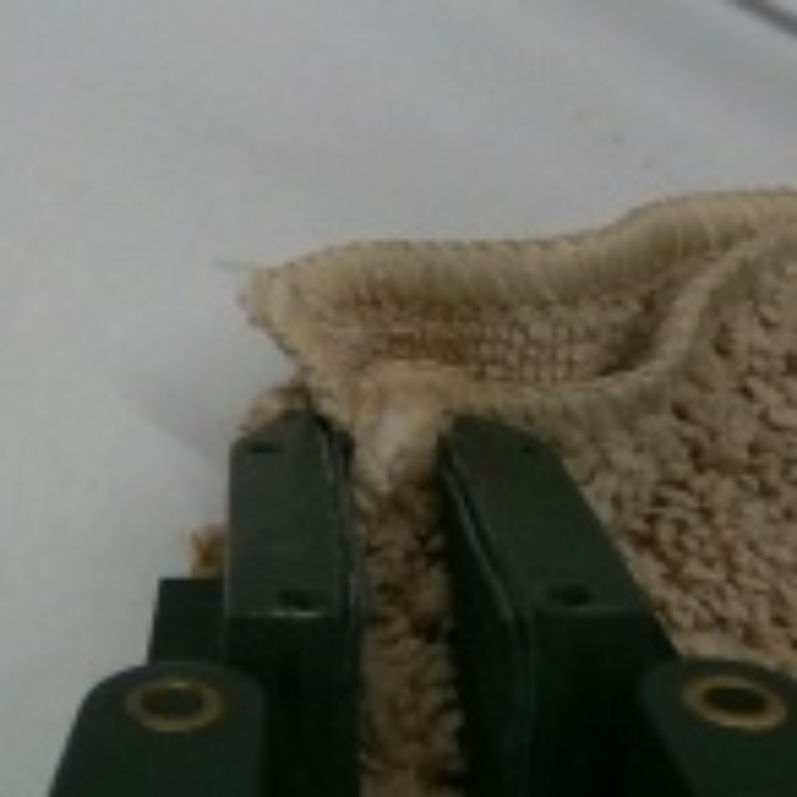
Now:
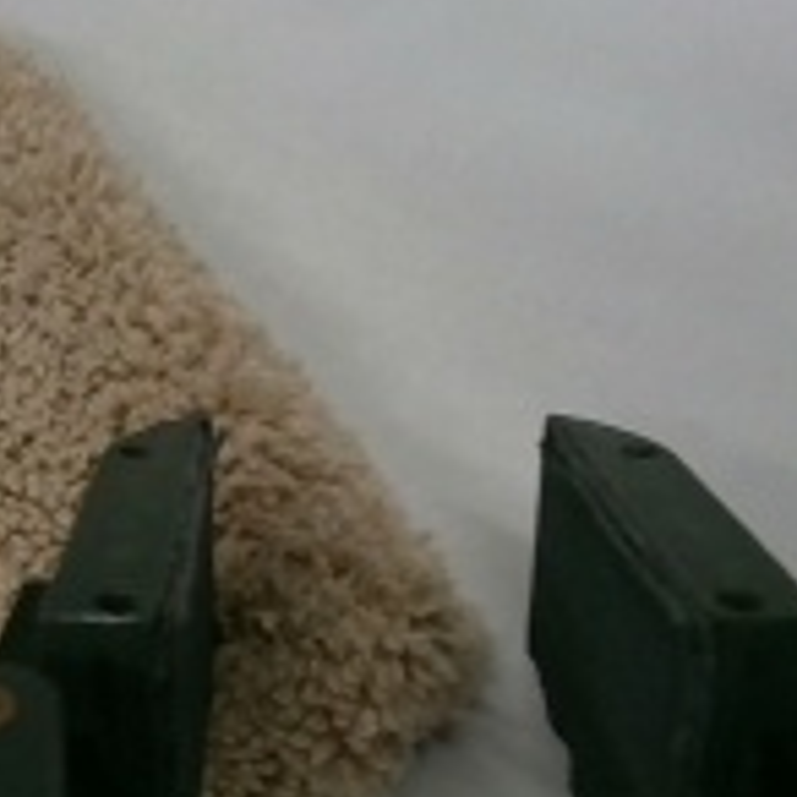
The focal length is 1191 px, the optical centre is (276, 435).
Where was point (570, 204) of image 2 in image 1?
[58, 62]
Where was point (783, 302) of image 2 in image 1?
[222, 191]
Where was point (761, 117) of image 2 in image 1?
[253, 14]
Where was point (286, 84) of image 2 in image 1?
out of view
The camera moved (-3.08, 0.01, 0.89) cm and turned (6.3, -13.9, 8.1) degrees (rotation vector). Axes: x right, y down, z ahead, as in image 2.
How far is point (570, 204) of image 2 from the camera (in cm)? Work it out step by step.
Same point in image 1: (58, 62)
Lens distortion: small
With the camera's turn undone = (58, 62) rotated by (-6.3, 13.9, -8.1) degrees = (312, 220)
Shift in x = 312 - 570 = -258 px
Pixels from centre = 312 - 276 = 36 px
Depth = (focal length · move right - pixels from centre · move ahead) / shift = (1191 · (-3.08) - 36 · 0.89) / (-258) = (-3668.28 - 32.04) / (-258) = -3700.32 / (-258) = 14.3 cm
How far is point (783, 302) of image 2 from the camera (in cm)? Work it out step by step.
Same point in image 1: (222, 191)
Lens distortion: small
With the camera's turn undone = (222, 191) rotated by (-6.3, 13.9, -8.1) degrees = (487, 312)
Shift in x = 487 - 783 = -296 px
Pixels from centre = 487 - 276 = 211 px
Depth = (focal length · move right - pixels from centre · move ahead) / shift = (1191 · (-3.08) - 211 · 0.89) / (-296) = (-3668.28 - 187.79) / (-296) = -3856.07 / (-296) = 13.0 cm
